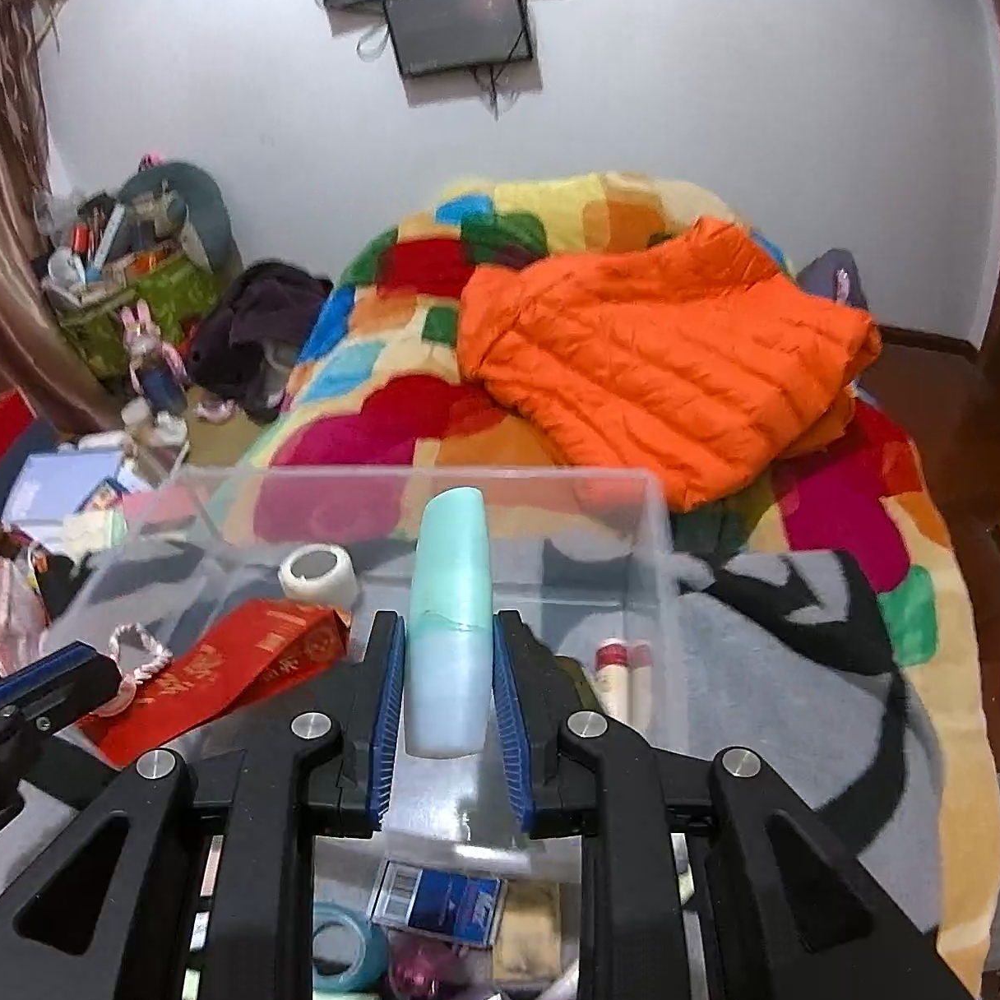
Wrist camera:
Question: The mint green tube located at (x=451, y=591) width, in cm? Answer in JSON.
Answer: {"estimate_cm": 2.0}

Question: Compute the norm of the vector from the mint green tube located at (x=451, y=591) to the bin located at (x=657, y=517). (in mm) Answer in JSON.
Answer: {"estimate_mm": 109}

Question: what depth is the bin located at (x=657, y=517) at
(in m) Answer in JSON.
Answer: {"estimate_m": 0.188}

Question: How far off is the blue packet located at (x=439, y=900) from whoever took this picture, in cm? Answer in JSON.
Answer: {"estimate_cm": 14.1}

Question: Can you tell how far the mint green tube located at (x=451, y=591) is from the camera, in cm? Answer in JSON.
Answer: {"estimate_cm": 11.8}

